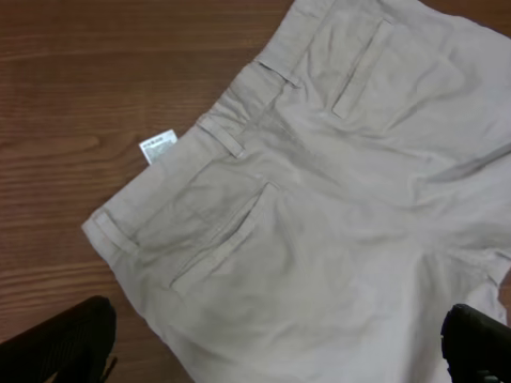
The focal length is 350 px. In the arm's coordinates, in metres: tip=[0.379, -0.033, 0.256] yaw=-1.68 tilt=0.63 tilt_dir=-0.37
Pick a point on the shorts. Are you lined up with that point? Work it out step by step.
Shorts: at (385, 169)
Where the gripper would land, going straight down: (232, 264)
Error right in the picture ≈ 0.167 m
Error up in the picture ≈ 0.105 m
Picture right, in the arm's axes = (cos(yaw), sin(yaw)) = (cos(-1.68), sin(-1.68)) = (-0.109, -0.994)
Picture up, in the arm's axes = (-sin(yaw), cos(yaw)) = (0.994, -0.109)
Move = error right * picture right + error up * picture up = 0.167 * (-0.109, -0.994) + 0.105 * (0.994, -0.109) = (0.086, -0.177) m
New position = tip + move = (0.379, -0.033) + (0.086, -0.177) = (0.465, -0.210) m
Distance to move = sqrt(0.086^2 + (-0.177)^2) = 0.197 m
Lined up (within 0.02 m)? 0.197 >= 0.02, so no
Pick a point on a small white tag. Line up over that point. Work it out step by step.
Small white tag: at (155, 146)
Where the gripper would land, going straight down: (232, 264)
Error right in the picture ≈ -0.083 m
Error up in the picture ≈ 0.120 m
Picture right, in the arm's axes = (cos(yaw), sin(yaw)) = (cos(-1.68), sin(-1.68)) = (-0.109, -0.994)
Picture up, in the arm's axes = (-sin(yaw), cos(yaw)) = (0.994, -0.109)
Move = error right * picture right + error up * picture up = -0.083 * (-0.109, -0.994) + 0.120 * (0.994, -0.109) = (0.128, 0.069) m
New position = tip + move = (0.379, -0.033) + (0.128, 0.069) = (0.507, 0.036) m
Distance to move = sqrt(0.128^2 + 0.069^2) = 0.145 m
Lined up to begin with (within 0.02 m)? 0.145 >= 0.02, so no
